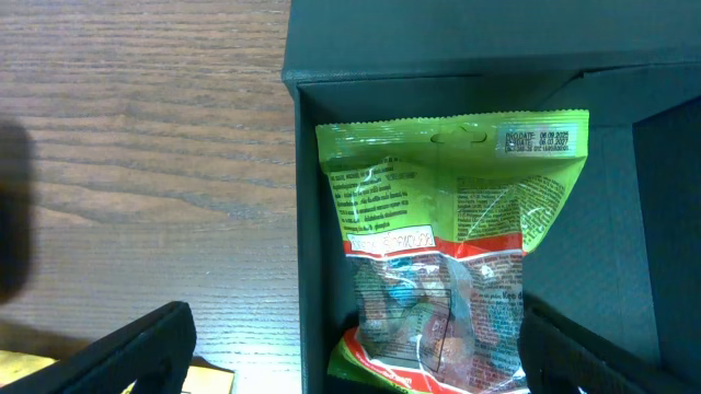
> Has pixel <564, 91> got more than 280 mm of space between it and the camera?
no
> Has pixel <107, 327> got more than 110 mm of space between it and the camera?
yes
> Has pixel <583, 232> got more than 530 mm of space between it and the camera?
no
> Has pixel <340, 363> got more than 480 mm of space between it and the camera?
no
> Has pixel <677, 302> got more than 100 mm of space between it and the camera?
yes
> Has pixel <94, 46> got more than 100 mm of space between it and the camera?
yes
